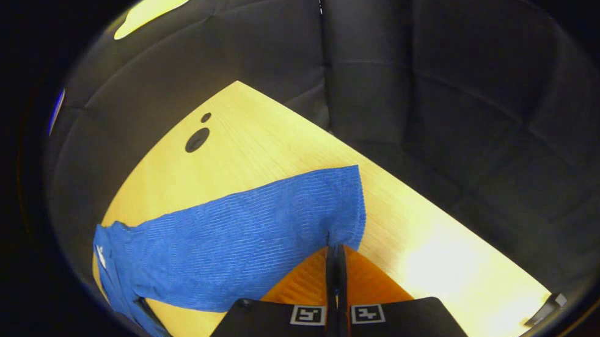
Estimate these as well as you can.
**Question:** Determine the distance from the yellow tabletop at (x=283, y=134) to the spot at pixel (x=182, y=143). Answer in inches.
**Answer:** Approximately 9 inches.

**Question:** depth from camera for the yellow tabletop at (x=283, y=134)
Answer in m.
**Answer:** About 0.26 metres.

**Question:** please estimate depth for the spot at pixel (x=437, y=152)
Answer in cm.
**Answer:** Somewhere near 50 centimetres.

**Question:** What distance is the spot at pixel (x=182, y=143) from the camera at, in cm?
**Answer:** Its depth is about 34 centimetres.

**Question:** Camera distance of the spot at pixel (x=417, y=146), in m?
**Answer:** Looks like 0.56 metres.

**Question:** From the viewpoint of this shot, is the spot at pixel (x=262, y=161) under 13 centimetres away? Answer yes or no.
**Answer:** no

